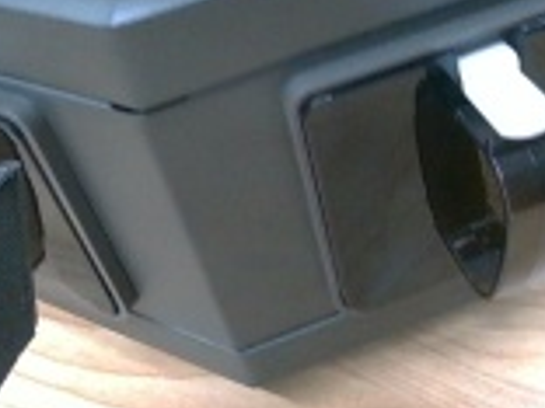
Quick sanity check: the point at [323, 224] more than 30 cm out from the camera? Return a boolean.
False
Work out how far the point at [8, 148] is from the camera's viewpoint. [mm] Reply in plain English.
Looking through the camera, the point at [8, 148] is about 169 mm away.
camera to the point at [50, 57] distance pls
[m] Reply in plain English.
Relative to the camera, the point at [50, 57] sits at a depth of 0.143 m.
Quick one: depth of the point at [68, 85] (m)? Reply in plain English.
The point at [68, 85] has a depth from the camera of 0.147 m.
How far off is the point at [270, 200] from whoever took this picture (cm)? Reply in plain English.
Looking through the camera, the point at [270, 200] is about 17.0 cm away.
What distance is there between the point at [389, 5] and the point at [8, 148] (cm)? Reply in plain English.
The point at [389, 5] and the point at [8, 148] are 8.9 cm apart.
